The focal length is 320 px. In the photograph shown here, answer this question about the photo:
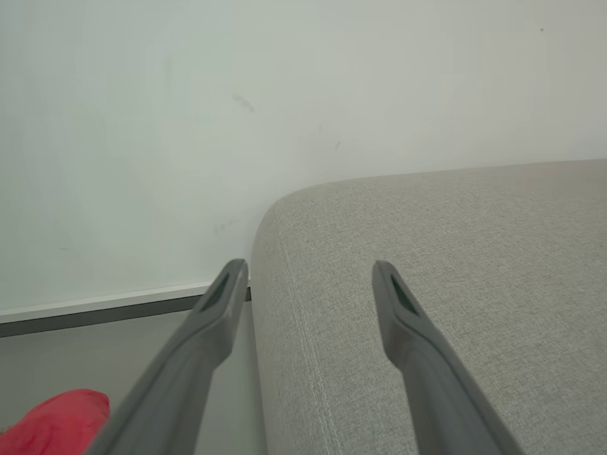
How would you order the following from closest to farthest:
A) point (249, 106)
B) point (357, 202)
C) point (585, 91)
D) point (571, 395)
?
point (571, 395) < point (357, 202) < point (249, 106) < point (585, 91)

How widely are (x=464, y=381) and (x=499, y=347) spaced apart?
0.598 ft

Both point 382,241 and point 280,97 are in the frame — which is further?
point 280,97

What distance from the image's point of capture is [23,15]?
41.0 centimetres

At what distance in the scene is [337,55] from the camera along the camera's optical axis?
513 mm

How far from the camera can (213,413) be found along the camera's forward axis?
1.690ft

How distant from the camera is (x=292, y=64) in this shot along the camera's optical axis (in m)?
0.51

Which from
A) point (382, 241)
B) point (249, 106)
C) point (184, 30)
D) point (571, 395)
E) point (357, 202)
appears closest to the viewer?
point (571, 395)

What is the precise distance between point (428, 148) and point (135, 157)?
0.53 meters

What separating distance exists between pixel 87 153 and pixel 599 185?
73.8cm

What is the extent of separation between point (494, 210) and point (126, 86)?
52.4 centimetres

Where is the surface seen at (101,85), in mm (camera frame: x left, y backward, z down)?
(293, -469, -206)

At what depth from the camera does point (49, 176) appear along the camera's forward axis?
0.51 metres

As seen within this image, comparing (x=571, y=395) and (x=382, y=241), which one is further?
(x=382, y=241)

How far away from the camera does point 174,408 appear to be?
0.194 ft

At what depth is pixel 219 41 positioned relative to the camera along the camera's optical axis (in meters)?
0.47

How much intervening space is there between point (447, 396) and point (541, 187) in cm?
43.6

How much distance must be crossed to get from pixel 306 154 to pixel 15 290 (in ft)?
2.03

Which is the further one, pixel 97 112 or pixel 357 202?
pixel 97 112

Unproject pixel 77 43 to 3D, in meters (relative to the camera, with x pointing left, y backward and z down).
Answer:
(0.308, -0.439, -0.250)

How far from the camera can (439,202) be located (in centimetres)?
36.6

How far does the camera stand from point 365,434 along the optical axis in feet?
0.59

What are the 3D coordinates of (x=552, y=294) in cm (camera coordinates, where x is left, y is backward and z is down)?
(-19.5, -23.4, 5.2)
